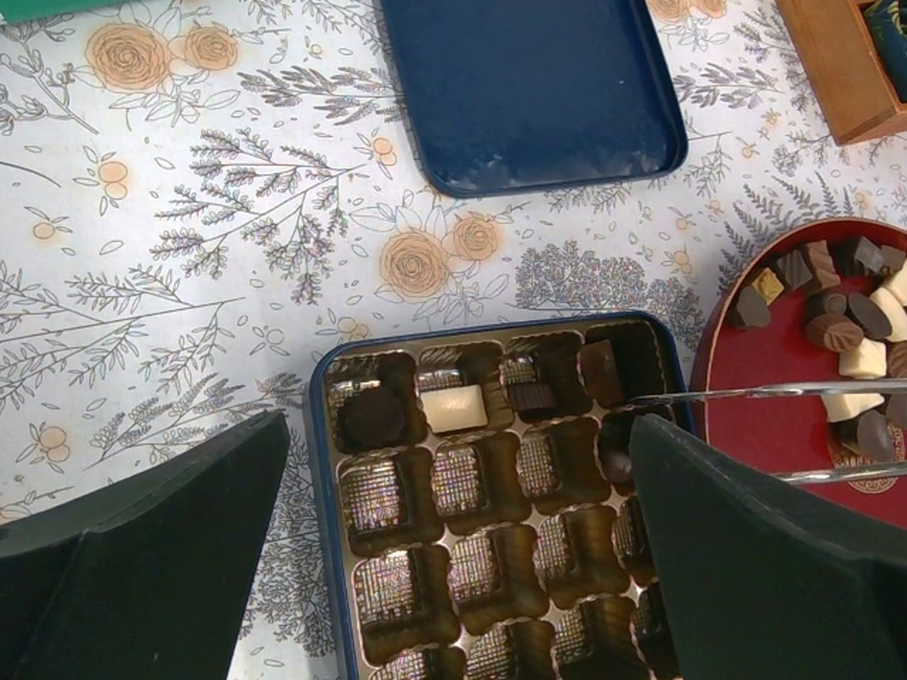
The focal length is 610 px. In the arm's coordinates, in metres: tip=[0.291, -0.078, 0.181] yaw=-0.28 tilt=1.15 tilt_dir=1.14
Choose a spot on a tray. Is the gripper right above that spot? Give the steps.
Tray: at (550, 116)
Spot straight below the gripper: (368, 460)
Error right in the image ≈ 0.109 m
Error up in the image ≈ 0.217 m
Image right, in the arm's axes = (cos(yaw), sin(yaw)) = (cos(-0.28), sin(-0.28)) = (0.961, -0.276)
Image up, in the arm's axes = (-sin(yaw), cos(yaw)) = (0.276, 0.961)
Move = error right × image right + error up × image up = 0.109 × (0.961, -0.276) + 0.217 × (0.276, 0.961) = (0.165, 0.178) m
Target = tip + move = (0.291, -0.078) + (0.165, 0.178) = (0.456, 0.100) m
Length of the move = √(0.165² + 0.178²) = 0.243 m
Lined up (within 0.02 m)? 0.243 ≥ 0.02, so no
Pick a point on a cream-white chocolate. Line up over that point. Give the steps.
Cream-white chocolate: at (904, 282)
Spot straight below the gripper: (368, 460)
Error right in the image ≈ 0.377 m
Error up in the image ≈ 0.132 m
Image right, in the arm's axes = (cos(yaw), sin(yaw)) = (cos(-0.28), sin(-0.28)) = (0.961, -0.276)
Image up, in the arm's axes = (-sin(yaw), cos(yaw)) = (0.276, 0.961)
Move = error right × image right + error up × image up = 0.377 × (0.961, -0.276) + 0.132 × (0.276, 0.961) = (0.399, 0.023) m
Target = tip + move = (0.291, -0.078) + (0.399, 0.023) = (0.690, -0.055) m
Length of the move = √(0.399² + 0.023²) = 0.400 m
Lined up already (within 0.02 m)? 0.400 ≥ 0.02, so no
